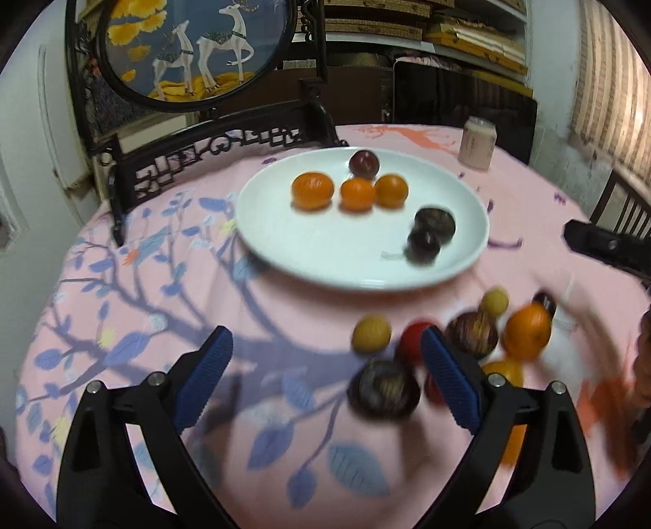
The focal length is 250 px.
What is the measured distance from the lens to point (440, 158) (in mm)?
403

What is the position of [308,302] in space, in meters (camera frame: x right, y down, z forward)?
(-0.013, 0.033, 0.186)

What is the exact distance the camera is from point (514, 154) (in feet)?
3.944

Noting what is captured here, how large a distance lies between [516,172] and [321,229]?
0.445m

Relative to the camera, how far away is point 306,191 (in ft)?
0.809

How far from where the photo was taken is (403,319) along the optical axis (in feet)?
0.570

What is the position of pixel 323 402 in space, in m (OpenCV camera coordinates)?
(-0.001, 0.087, 0.132)

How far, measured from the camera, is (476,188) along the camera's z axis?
0.321 m

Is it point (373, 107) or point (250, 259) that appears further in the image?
point (373, 107)

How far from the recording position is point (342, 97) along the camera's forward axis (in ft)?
3.065

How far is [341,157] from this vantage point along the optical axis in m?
0.328

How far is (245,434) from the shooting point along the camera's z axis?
0.373 feet

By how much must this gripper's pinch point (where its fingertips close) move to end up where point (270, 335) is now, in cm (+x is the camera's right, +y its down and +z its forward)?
(-3.8, 1.8, 3.4)

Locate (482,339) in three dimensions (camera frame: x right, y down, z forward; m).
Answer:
(0.105, 0.055, 0.137)

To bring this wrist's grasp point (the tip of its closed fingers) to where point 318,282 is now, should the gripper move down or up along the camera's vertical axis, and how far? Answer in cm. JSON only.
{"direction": "up", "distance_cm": 2.0}

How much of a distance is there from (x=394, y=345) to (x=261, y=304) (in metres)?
0.101

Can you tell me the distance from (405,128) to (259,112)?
0.362 metres

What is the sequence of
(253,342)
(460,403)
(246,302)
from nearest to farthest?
1. (460,403)
2. (253,342)
3. (246,302)

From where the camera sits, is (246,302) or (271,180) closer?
(246,302)

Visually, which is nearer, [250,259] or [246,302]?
[246,302]

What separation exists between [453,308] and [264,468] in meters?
0.175

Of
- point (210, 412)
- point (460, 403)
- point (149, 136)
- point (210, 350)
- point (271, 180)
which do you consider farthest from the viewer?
point (149, 136)

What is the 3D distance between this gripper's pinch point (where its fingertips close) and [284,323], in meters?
0.052

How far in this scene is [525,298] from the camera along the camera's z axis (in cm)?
17.8

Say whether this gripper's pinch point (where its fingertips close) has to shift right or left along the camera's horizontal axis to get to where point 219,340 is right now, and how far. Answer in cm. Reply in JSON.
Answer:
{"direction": "left", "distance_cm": 4.6}

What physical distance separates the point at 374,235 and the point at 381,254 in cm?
2.7

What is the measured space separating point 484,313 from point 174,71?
441 millimetres
